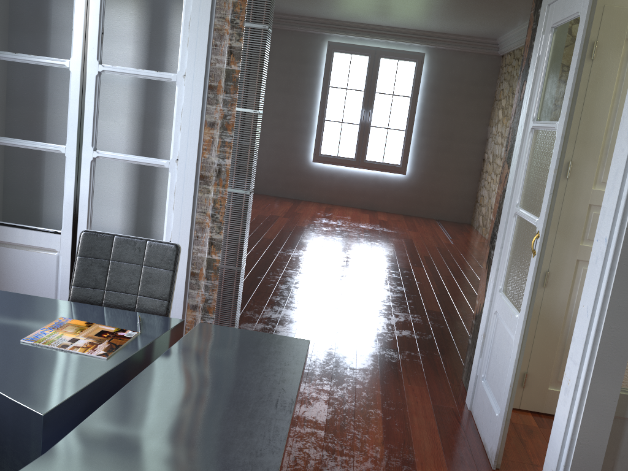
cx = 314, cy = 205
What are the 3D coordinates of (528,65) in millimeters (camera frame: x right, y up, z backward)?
(1158, 755, -2933)

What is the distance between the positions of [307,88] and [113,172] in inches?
247

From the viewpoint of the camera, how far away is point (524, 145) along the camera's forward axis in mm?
2753

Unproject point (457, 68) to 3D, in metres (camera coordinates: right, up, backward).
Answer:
(2.33, 2.21, -8.82)

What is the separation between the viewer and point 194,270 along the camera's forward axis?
2813mm

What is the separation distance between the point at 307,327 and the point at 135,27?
2.27 meters

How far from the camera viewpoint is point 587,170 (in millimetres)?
2857

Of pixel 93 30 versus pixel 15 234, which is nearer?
pixel 93 30

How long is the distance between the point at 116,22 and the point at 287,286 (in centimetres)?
260

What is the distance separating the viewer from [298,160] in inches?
366

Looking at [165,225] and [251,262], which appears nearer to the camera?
[165,225]

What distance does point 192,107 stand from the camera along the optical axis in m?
2.68

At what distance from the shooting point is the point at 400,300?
475 cm

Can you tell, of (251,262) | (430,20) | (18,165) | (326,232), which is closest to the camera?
(18,165)

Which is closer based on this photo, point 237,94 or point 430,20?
point 237,94

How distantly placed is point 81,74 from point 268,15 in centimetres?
99

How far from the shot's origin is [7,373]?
159 cm

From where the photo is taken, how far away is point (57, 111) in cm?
312

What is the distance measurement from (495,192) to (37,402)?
24.0ft

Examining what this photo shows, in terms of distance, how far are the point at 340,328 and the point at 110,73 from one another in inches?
92.0

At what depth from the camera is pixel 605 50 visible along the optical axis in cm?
276

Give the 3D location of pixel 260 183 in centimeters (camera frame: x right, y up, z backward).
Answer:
(-92, 38, -941)

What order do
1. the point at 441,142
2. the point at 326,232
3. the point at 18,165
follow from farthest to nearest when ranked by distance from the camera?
the point at 441,142 → the point at 326,232 → the point at 18,165
